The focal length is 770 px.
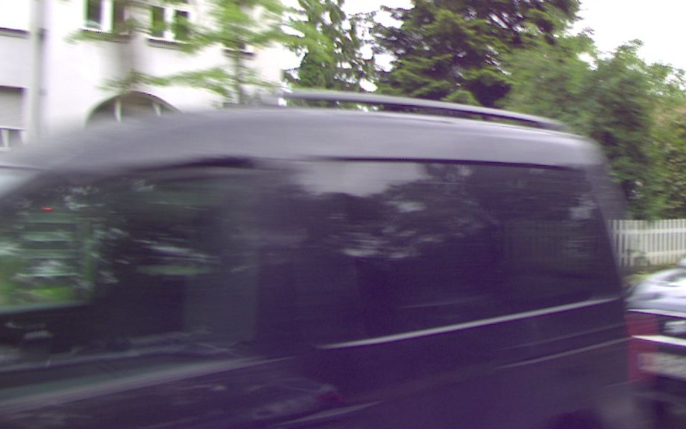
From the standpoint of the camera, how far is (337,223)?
2.32 metres

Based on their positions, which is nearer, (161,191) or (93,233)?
(93,233)

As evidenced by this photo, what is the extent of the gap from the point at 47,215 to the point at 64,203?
4.1 inches

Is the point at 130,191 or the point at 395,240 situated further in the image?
the point at 395,240

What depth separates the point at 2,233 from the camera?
71.9 inches

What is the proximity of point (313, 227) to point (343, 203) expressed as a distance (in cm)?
17

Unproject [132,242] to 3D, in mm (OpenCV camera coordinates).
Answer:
(-521, 66, 2048)

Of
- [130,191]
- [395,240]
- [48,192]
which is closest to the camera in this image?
[48,192]

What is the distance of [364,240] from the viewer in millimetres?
2376

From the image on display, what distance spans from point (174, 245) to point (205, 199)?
0.48ft

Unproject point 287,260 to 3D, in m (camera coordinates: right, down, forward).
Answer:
(-0.26, 0.21, 3.86)

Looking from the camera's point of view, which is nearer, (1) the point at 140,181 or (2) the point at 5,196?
(2) the point at 5,196

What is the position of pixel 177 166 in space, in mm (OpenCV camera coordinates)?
(-430, -124, 2134)

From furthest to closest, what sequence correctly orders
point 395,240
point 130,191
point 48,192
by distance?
point 395,240 → point 130,191 → point 48,192

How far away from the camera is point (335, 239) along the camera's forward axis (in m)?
2.39

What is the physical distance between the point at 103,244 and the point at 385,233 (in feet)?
3.05

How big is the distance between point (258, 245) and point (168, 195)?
10.5 inches

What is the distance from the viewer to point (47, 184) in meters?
1.95

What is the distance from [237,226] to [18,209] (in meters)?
0.52

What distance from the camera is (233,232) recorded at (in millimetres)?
2214

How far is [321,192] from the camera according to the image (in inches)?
90.3

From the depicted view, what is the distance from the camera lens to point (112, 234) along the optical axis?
78.4 inches

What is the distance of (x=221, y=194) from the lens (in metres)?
2.07
